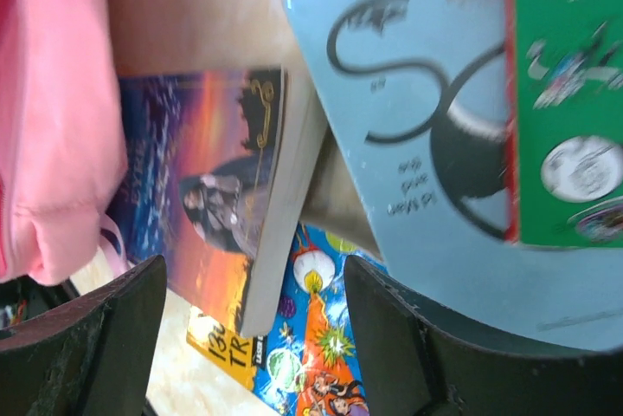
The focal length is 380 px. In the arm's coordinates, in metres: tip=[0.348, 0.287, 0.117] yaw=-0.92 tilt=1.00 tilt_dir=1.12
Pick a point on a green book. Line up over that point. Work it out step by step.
Green book: at (574, 130)
Where the gripper would land: (336, 244)
Gap right in the picture: about 0.103 m
Gap up in the picture: about 0.050 m
Picture right, in the arm's axes = (cos(yaw), sin(yaw)) = (cos(-0.92), sin(-0.92)) = (0.606, -0.796)
Picture up, in the arm's axes = (-sin(yaw), cos(yaw)) = (0.796, 0.606)
Move = gap right * picture right + gap up * picture up = 0.103 * (0.606, -0.796) + 0.050 * (0.796, 0.606) = (0.102, -0.052) m
Goal = tip + move = (0.348, 0.287) + (0.102, -0.052) = (0.450, 0.235) m
Length of the move = sqrt(0.102^2 + (-0.052)^2) = 0.114 m
Lined up before moving (within 0.02 m)? 0.114 >= 0.02, so no
